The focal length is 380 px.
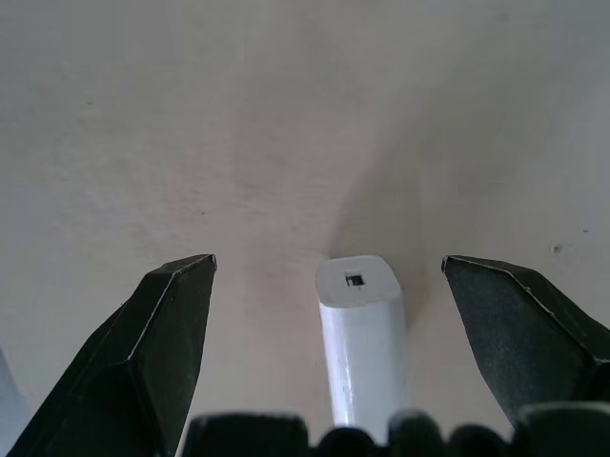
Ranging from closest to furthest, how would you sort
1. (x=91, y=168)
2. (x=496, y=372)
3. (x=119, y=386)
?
(x=119, y=386)
(x=496, y=372)
(x=91, y=168)

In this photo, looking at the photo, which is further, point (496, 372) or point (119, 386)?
point (496, 372)

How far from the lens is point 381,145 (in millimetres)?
114

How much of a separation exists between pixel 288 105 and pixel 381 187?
0.04 metres

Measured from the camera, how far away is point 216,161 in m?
0.12

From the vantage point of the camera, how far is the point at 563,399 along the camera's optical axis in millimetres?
63

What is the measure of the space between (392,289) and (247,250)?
0.05 metres

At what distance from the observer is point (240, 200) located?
0.397 ft

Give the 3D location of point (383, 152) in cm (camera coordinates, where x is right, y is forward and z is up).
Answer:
(2.6, 11.5, 2.3)

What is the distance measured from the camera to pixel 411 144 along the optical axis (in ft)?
0.37

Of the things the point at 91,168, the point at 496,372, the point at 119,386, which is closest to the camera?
the point at 119,386

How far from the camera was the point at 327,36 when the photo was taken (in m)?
0.10

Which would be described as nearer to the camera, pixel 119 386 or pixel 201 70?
pixel 119 386

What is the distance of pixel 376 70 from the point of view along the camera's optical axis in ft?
0.35

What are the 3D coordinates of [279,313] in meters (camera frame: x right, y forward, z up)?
(-0.007, 0.129, -0.030)

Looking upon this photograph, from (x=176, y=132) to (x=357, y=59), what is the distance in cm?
5.8

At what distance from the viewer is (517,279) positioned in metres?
0.07

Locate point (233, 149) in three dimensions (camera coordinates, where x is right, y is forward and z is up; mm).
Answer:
(-20, 116, 24)

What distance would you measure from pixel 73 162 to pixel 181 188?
35 mm

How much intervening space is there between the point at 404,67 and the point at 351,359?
0.09 meters

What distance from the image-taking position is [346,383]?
0.352 feet
